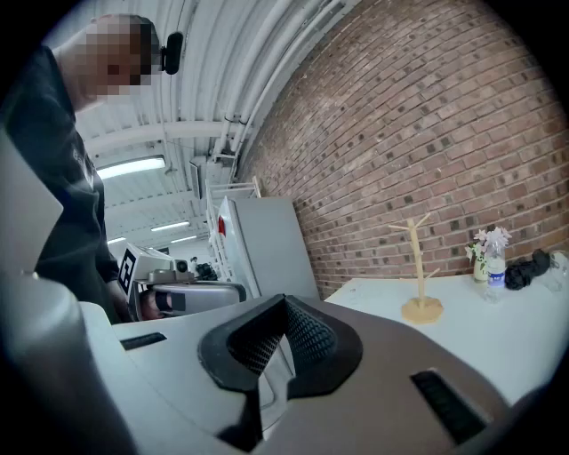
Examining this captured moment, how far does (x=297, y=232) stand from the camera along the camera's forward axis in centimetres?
112.1

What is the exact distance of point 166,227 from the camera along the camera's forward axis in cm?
300.0

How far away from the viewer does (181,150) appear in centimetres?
173.9

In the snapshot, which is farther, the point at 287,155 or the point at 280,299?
the point at 287,155

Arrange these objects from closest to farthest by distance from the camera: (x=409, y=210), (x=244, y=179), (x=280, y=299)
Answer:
1. (x=280, y=299)
2. (x=409, y=210)
3. (x=244, y=179)

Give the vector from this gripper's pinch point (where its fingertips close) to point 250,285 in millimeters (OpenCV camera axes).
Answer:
(-211, 315, 693)

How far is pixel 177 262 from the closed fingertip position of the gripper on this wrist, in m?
0.17

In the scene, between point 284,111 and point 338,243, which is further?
point 284,111

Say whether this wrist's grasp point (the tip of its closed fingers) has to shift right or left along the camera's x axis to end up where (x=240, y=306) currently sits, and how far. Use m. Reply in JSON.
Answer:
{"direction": "left", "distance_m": 0.025}

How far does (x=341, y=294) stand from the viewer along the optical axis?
70.0 centimetres

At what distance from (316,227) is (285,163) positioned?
688 mm

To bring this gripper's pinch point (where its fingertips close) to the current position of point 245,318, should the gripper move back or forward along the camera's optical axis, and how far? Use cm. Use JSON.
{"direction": "back", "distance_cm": 3.6}

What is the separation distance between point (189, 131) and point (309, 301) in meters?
2.15

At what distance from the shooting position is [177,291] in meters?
0.11

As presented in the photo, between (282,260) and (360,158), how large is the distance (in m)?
0.85

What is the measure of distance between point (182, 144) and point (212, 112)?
768 millimetres

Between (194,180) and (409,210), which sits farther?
(194,180)

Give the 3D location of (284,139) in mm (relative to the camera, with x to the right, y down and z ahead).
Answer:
(3, -861, 1166)

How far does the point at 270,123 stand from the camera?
1.30 m

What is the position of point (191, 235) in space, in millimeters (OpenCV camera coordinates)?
(-2419, 190, 3092)

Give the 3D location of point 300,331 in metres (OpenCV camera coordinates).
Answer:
(0.012, 0.074, 0.082)

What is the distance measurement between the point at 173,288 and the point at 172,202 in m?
3.71

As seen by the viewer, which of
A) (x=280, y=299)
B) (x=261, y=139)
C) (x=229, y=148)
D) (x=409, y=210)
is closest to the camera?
(x=280, y=299)

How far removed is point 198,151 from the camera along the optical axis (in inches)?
75.48

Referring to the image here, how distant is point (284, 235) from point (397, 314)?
33.37 inches

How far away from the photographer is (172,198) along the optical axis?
2681mm

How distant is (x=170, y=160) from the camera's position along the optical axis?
1.61 metres
